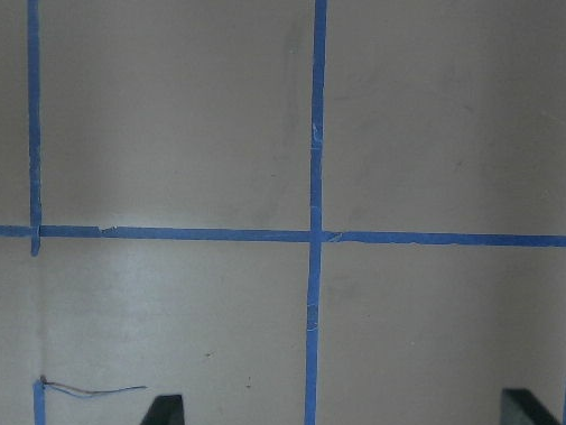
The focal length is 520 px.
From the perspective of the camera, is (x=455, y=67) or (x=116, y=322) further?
(x=116, y=322)

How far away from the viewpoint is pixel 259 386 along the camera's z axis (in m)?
0.477

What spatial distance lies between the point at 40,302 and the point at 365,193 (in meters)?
0.306

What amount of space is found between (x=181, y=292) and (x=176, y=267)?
2.3 centimetres

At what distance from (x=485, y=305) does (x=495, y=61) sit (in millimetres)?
215

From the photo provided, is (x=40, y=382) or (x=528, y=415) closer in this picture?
(x=528, y=415)

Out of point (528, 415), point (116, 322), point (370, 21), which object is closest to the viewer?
point (528, 415)

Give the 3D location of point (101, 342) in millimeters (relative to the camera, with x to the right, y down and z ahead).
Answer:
(-164, 118, 477)

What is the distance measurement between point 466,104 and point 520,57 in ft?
0.198

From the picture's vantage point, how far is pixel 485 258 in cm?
46.0

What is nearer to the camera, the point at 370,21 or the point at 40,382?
the point at 370,21

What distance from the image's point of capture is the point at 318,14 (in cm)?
44.4

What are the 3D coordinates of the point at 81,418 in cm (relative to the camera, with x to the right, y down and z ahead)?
(-18.5, 19.0, 48.4)

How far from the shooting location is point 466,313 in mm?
465

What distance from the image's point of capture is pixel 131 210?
46.4cm

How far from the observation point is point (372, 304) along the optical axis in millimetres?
467

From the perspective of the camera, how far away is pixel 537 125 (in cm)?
44.8

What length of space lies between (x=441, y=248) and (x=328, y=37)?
208 millimetres

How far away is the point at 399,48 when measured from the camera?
444 millimetres

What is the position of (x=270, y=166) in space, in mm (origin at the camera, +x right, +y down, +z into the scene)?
(-11, -40, 457)

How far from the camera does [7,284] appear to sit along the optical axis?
1.553 feet

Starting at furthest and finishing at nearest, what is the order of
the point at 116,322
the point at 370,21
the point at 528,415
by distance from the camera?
1. the point at 116,322
2. the point at 370,21
3. the point at 528,415

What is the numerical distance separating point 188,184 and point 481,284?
0.275 m
